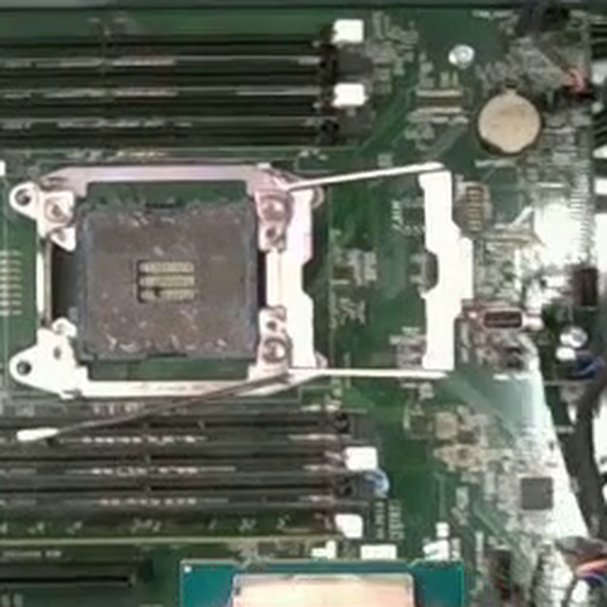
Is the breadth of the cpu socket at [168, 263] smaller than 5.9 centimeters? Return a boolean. false
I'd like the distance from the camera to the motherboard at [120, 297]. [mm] approx. 315 millimeters
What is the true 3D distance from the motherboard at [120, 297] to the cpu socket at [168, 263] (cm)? approx. 1.9 centimeters
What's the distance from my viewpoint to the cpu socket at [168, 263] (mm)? approx. 316 millimeters
